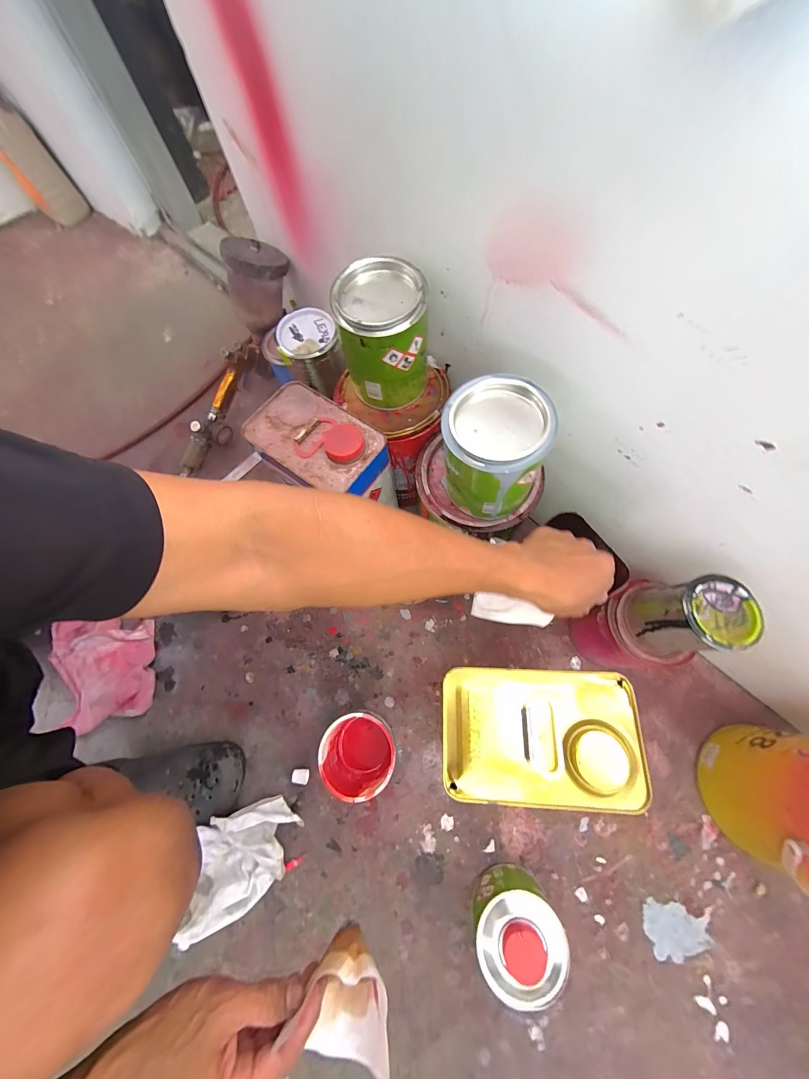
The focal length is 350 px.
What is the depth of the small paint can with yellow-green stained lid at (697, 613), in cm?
38.8
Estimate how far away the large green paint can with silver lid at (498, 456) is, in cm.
39.0
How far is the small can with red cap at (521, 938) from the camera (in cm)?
41.2
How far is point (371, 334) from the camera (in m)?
0.386
